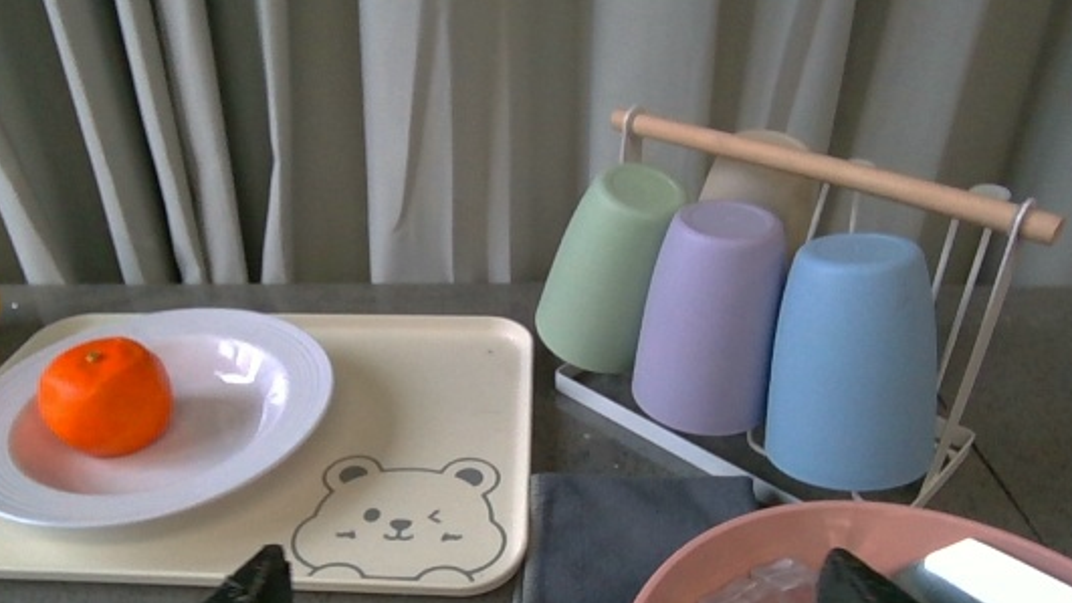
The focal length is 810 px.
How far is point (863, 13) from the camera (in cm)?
55.6
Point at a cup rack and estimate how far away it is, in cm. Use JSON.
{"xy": [1010, 220], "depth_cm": 35.5}
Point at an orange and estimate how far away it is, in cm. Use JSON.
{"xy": [105, 396], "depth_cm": 46.3}
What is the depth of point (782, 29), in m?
0.545
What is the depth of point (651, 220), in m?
0.412
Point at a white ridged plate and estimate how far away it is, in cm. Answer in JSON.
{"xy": [249, 372], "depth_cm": 55.0}
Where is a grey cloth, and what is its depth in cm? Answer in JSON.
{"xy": [602, 531], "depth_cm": 41.8}
